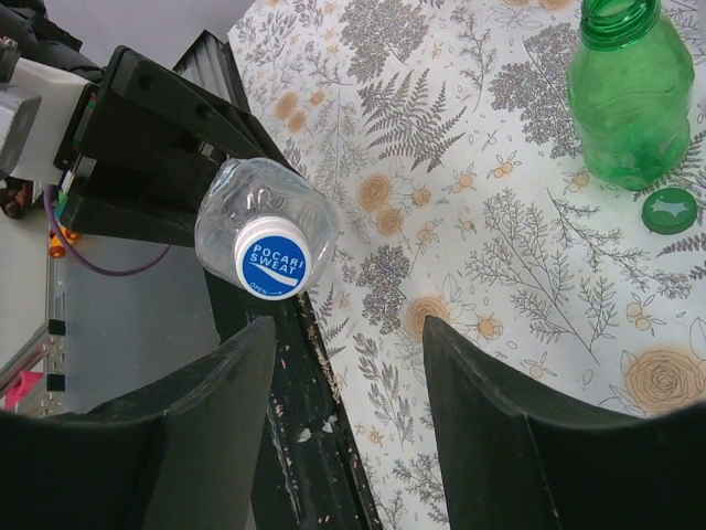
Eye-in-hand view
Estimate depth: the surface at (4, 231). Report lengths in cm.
I'd say 226.9 cm.

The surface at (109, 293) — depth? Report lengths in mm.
About 721 mm.

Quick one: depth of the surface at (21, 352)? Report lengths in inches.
32.0 in.

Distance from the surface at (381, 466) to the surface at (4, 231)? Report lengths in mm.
Approximately 2694 mm.

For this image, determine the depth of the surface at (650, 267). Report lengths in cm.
It's 28.9 cm away.

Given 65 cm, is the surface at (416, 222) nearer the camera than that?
yes

